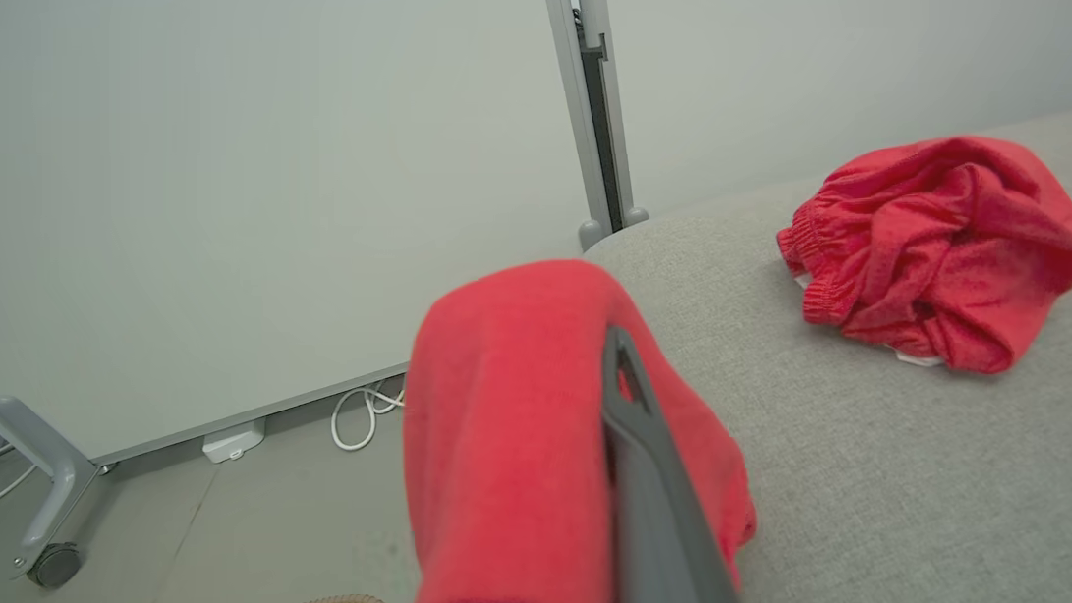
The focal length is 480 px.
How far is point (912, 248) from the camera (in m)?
0.24
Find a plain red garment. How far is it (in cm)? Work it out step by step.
Position in the image: (937, 239)
Edges: (905, 353), (969, 137)
Size in pixels = √((969 - 905)² + (353 - 137)²) = 225 px
Actual size ≈ 11.6 cm
Depth = focal length · actual size / size in pixels = 480 · 11.6 / 225 = 24.7 cm
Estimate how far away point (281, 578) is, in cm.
62.6
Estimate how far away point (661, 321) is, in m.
0.36
